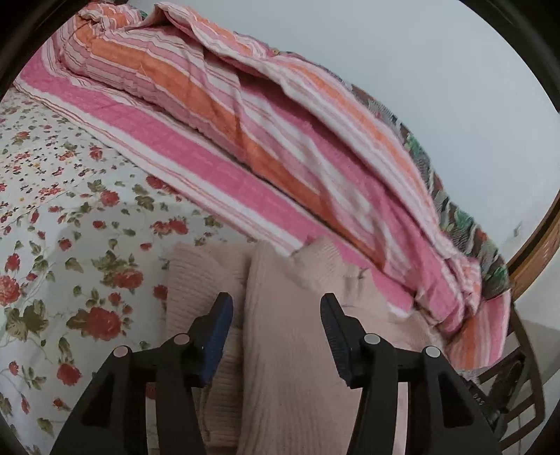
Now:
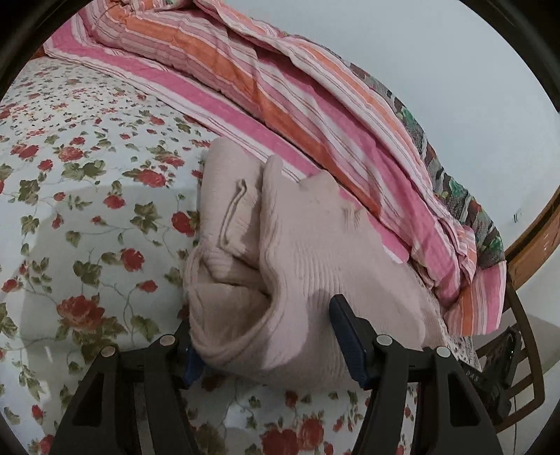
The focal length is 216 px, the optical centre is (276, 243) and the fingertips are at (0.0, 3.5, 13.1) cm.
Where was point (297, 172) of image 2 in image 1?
[291, 240]
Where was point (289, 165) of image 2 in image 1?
[282, 231]
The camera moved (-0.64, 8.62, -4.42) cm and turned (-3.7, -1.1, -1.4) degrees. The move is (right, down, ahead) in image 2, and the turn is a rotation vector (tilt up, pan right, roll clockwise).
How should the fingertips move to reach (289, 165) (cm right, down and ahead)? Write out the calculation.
Same point in image 1: (282, 231)
Lens distortion: too large to triangulate
Estimated depth ≈ 31.2 cm
Right of the camera ≈ 2.0 cm
Down from the camera ≈ -11.9 cm
Offset = (right, down, depth) - fingertips = (2.0, -11.9, 31.2) - (0.0, 3.5, 13.1) = (2.0, -15.4, 18.1) cm
Would closing now pinch that exact spot? no
